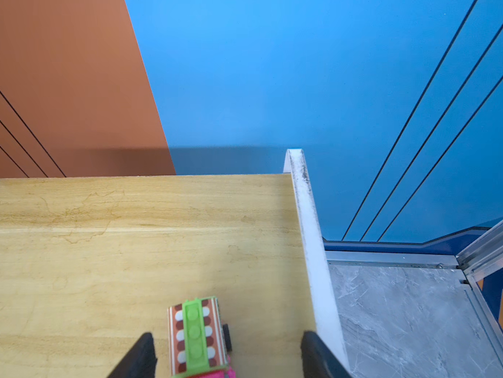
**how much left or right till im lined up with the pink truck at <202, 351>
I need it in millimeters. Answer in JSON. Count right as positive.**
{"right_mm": -12}

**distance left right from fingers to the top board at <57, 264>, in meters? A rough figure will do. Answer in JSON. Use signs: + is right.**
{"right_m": -0.12}

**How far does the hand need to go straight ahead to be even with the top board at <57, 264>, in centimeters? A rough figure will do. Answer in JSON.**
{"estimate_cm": 7}

